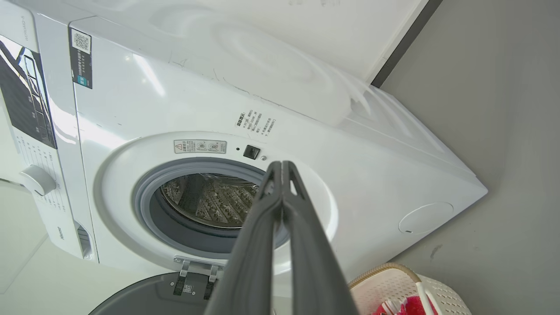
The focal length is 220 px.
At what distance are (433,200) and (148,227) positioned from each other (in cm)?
59.8

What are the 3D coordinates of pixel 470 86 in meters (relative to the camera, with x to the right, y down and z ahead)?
(0.484, -0.171, 0.529)

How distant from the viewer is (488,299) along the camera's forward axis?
0.369m

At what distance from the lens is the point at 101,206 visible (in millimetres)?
410

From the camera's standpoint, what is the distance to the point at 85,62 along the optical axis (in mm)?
240

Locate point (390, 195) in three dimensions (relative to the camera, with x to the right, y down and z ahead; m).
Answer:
(0.206, 0.076, 0.394)

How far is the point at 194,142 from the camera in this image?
332 mm

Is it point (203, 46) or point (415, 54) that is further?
point (415, 54)

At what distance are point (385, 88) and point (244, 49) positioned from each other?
674mm

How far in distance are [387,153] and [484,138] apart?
0.320 meters

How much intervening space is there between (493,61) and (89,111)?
0.807 m

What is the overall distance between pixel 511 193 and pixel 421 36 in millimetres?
615

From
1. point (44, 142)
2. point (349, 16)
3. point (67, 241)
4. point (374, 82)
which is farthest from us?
point (374, 82)

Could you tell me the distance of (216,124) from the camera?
0.953 ft

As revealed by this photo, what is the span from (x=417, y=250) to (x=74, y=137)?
2.397 feet

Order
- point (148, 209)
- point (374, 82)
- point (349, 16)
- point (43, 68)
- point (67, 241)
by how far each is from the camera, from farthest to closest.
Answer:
point (374, 82) > point (349, 16) > point (67, 241) > point (148, 209) > point (43, 68)

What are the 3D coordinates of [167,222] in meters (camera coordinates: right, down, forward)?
(-0.267, 0.164, 0.511)

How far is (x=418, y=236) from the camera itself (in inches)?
19.34

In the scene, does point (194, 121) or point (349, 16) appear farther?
point (349, 16)

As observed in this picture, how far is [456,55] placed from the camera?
593 millimetres

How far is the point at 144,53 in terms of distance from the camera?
0.237m

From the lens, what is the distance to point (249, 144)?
0.336 meters

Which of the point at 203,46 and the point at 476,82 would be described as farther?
the point at 476,82
